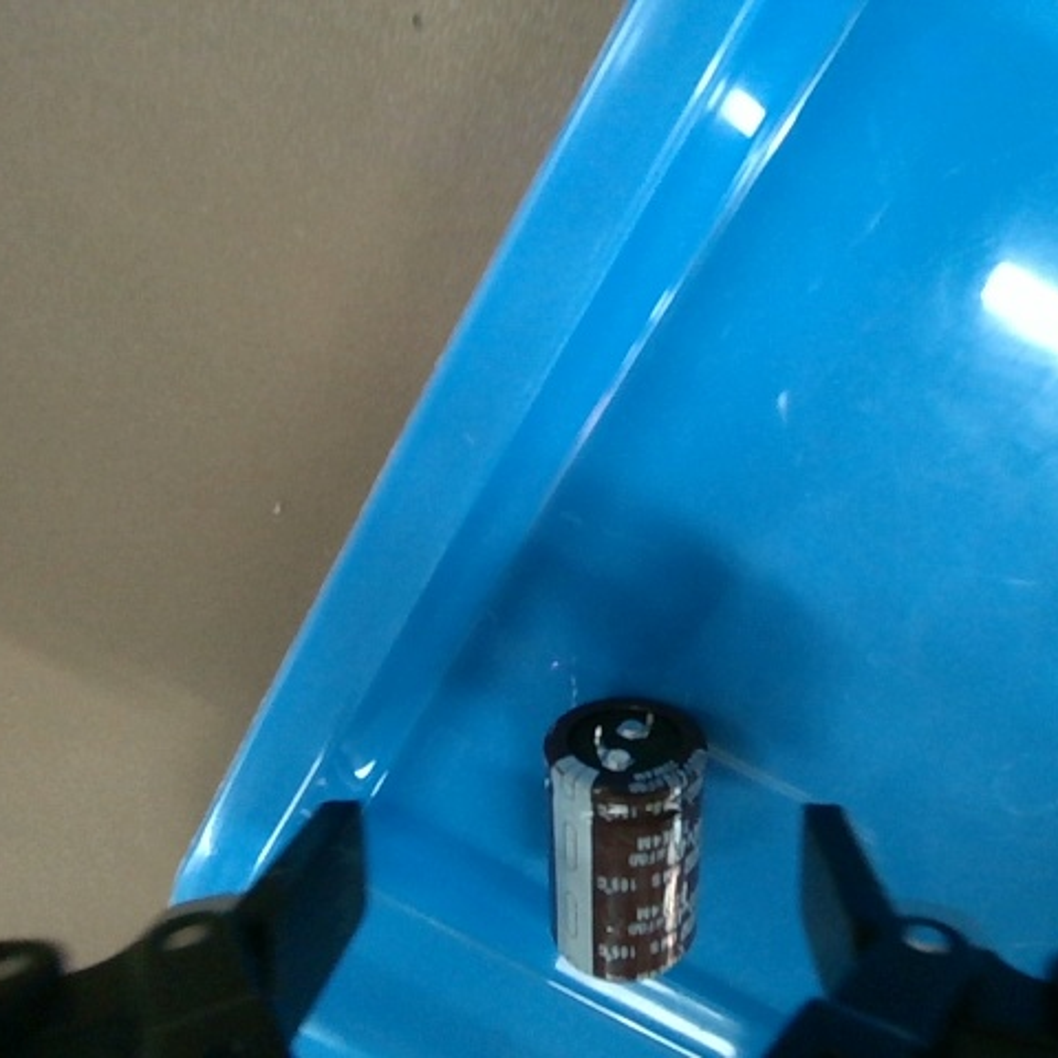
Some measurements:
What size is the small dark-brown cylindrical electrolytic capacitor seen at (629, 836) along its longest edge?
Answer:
~5.2 centimeters
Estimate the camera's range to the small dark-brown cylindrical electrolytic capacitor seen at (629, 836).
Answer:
~14.6 centimeters
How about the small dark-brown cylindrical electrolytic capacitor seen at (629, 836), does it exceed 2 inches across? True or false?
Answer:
False
